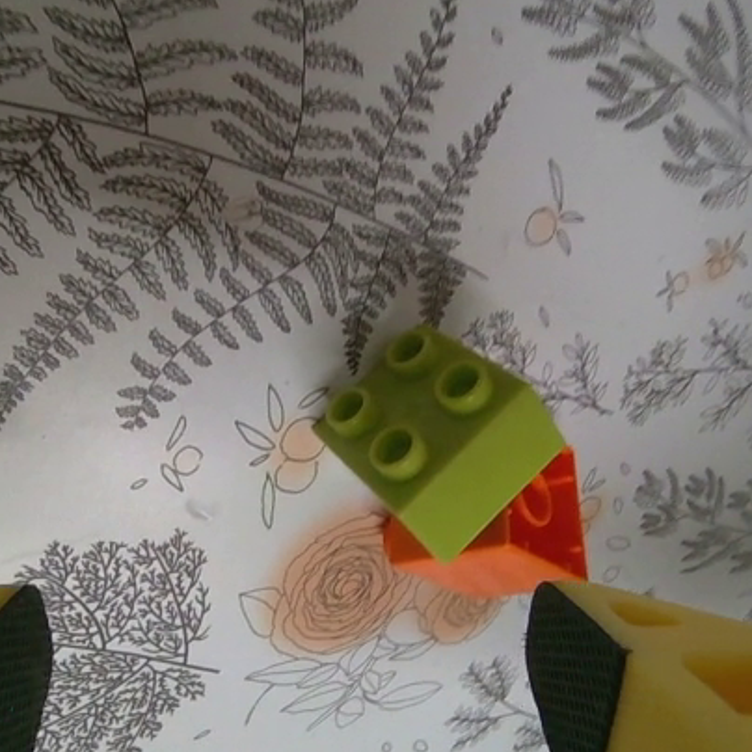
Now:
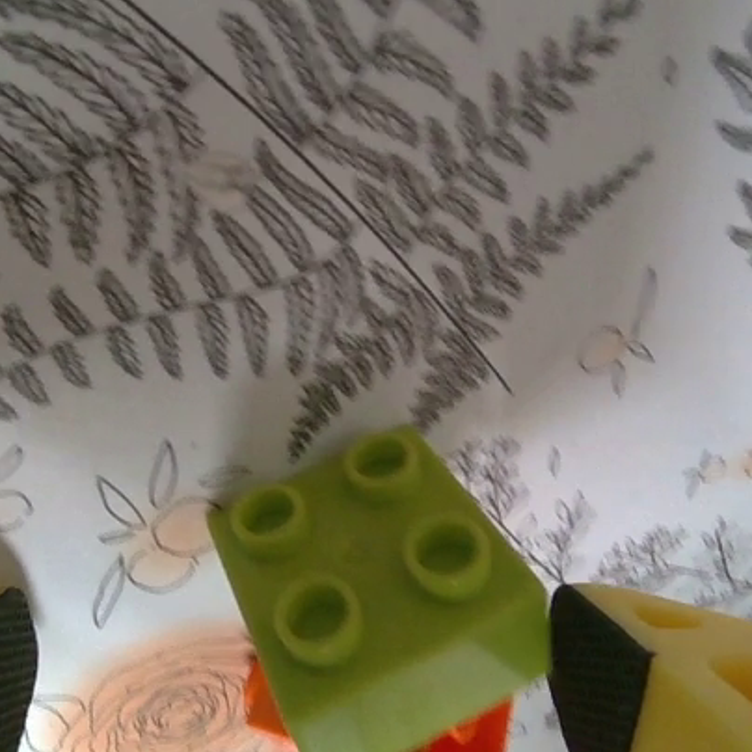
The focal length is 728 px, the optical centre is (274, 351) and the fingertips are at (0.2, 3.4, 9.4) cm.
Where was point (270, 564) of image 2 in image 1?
[360, 438]
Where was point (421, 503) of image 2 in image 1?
[441, 365]
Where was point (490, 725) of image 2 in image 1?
[561, 510]
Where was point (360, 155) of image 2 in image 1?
[320, 167]
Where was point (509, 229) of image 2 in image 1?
[435, 173]
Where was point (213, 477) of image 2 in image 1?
[306, 400]
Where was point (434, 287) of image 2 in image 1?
[401, 228]
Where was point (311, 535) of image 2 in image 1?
[381, 412]
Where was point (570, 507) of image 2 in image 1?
[576, 347]
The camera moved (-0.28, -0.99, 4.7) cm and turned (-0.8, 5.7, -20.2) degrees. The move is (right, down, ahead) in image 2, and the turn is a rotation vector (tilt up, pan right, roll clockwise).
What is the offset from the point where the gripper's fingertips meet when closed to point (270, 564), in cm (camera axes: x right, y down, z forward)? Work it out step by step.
Same point in image 1: (360, 438)
Lens distortion: small
Without the rotation = (360, 438) rotated by (0.8, -5.7, 20.2) degrees = (255, 439)
Parallax in y = 439 - 564 = -125 px
Pixels from centre = 439 - 351 = 88 px
Depth = (focal length · move down - pixels from centre · move ahead) / parallax = (728 · (-0.99) - 88 · 4.7) / (-125) = (-720.72 - 413.6) / (-125) = -1134.32 / (-125) = 9.1 cm
Right of the camera = (x - centre x) · depth / focal length = (270 - 274) · 9.1 / 728 = 0.0 cm
Down from the camera = (y - centre y) · depth / focal length = (564 - 351) · 9.1 / 728 = 2.7 cm
From the fingertips = (right, down, depth) - fingertips = (0.0, 2.7, 9.1) - (0.2, 3.4, 9.4) = (-0.2, -0.7, -0.3) cm
Between the fingers? yes
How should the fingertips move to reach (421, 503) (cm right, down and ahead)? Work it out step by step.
Same point in image 1: (441, 365)
Lens distortion: small
Without the rotation = (441, 365) rotated by (0.8, -5.7, 20.2) degrees = (355, 398)
Parallax in y = 398 - 503 = -105 px
Pixels from centre = 398 - 351 = 47 px
Depth = (focal length · move down - pixels from centre · move ahead) / parallax = (728 · (-0.99) - 47 · 4.7) / (-105) = (-720.72 - 220.9) / (-105) = -941.62 / (-105) = 9.0 cm
Right of the camera = (x - centre x) · depth / focal length = (421 - 274) · 9.0 / 728 = 1.8 cm
Down from the camera = (y - centre y) · depth / focal length = (503 - 351) · 9.0 / 728 = 1.9 cm
From the fingertips = (right, down, depth) - fingertips = (1.8, 1.9, 9.0) - (0.2, 3.4, 9.4) = (1.6, -1.5, -0.4) cm
Between the fingers? maybe
